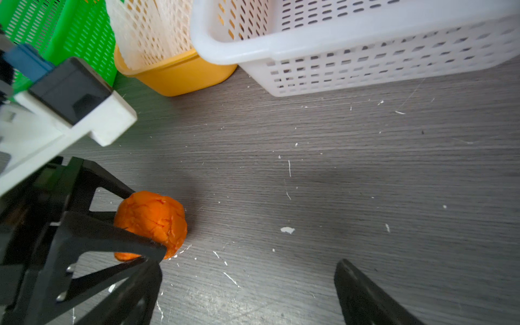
How much do I need to move up or down, in my own frame, to center the gripper on the white basket @ (307, 46)?
Estimate: 9.6 cm up.
How much do I need to move up or down, in my own frame, to center the gripper on the yellow plastic tub @ (181, 75)?
Estimate: 7.9 cm up.
How much do I need to move up or down, in my own frame, to center the gripper on the green basket @ (65, 27)?
Estimate: 13.1 cm up.
Is the white basket @ (307, 46) beyond where the jaws end up after a 9 cm advance along their pointing direction? Write 1 for yes and 0 for no.
0
Tell me whether the yellow plastic tub @ (181, 75) is left or right of the end effector.
I'd say left.
Horizontal alignment with the white basket @ (307, 46) requires moving which way, left or right?
Looks like right.
What's the forward offset of the green basket @ (65, 27) from the fingertips along the tool axis?
I'd say 22.0 cm.
What's the approach distance from the fingertips to the yellow plastic tub @ (181, 75)?
Estimated 17.2 cm.
